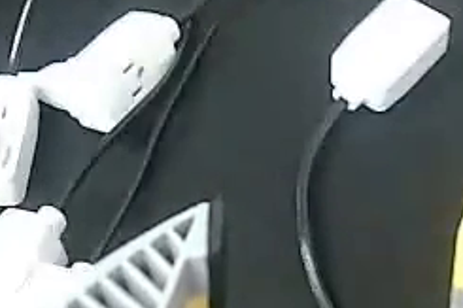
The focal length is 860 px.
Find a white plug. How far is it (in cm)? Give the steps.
Location: (399, 42)
Edges: (342, 98), (431, 9)
Size in pixels = sqrt((431 - 342)^2 + (98 - 9)^2) = 126 px
True size ≈ 5.1 cm
Depth = focal length * true size / size in pixels = 860 * 5.1 / 126 = 34.8 cm
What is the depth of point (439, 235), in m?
0.292
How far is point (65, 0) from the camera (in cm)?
36.6
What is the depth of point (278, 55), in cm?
34.4
